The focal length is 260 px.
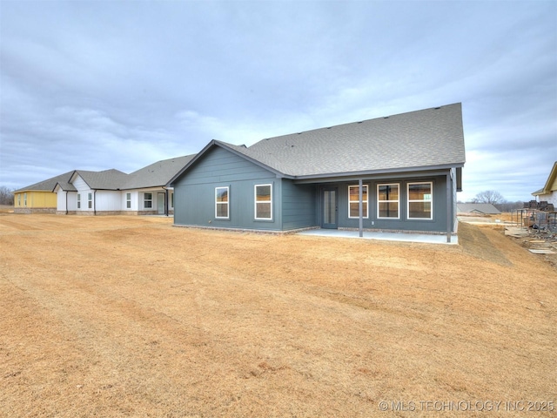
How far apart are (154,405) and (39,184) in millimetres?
42773

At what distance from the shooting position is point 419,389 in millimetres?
2285

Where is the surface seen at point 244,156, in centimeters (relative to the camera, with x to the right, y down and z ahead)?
(-164, -258, 1290)

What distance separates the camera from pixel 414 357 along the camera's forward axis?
2.80 m

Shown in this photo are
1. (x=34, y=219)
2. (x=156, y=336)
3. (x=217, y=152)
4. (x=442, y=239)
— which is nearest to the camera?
(x=156, y=336)

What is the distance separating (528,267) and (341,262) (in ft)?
17.0

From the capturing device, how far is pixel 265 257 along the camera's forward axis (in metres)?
7.80

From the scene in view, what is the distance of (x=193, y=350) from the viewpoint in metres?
2.87

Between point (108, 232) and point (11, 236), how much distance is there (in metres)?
3.34

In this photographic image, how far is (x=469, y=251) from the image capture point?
830 centimetres

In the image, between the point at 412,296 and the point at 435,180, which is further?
the point at 435,180

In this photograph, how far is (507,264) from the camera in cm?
723

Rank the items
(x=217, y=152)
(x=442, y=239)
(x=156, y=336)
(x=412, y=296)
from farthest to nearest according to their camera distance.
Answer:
1. (x=217, y=152)
2. (x=442, y=239)
3. (x=412, y=296)
4. (x=156, y=336)

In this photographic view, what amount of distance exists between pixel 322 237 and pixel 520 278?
6246 mm

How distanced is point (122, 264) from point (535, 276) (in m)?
10.2

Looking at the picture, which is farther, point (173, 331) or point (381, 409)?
point (173, 331)

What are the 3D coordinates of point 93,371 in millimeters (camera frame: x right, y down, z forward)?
(-1729, 1517, 2457)

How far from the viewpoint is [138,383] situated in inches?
90.6

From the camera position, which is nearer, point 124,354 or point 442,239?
point 124,354

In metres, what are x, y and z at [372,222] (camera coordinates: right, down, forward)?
(4.59, 0.66, 12.89)

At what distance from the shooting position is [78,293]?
4.65 metres

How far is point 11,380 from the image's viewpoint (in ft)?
7.48

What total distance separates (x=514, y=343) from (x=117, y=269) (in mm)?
7408
